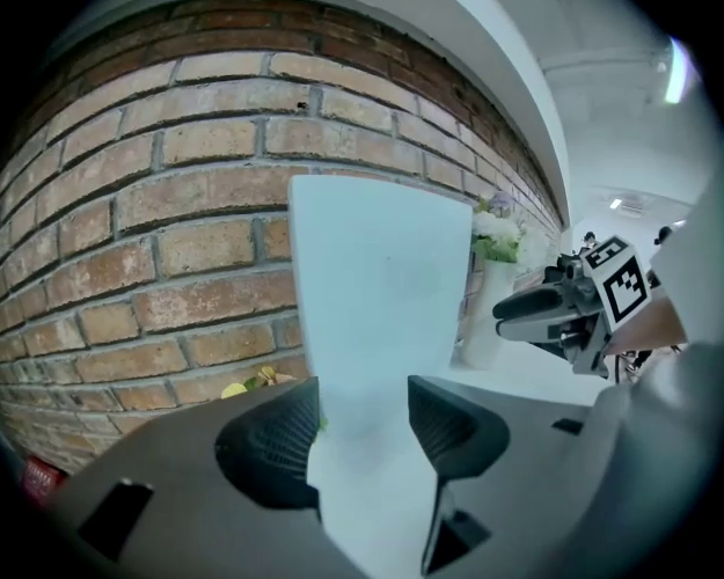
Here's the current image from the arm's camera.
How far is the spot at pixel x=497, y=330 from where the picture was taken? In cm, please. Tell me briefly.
About 18.8 centimeters from the camera.

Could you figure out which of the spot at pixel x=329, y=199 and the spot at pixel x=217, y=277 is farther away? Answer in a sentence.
The farther one is the spot at pixel x=217, y=277.

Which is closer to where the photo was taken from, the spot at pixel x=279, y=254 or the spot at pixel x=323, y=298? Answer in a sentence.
The spot at pixel x=323, y=298 is closer.

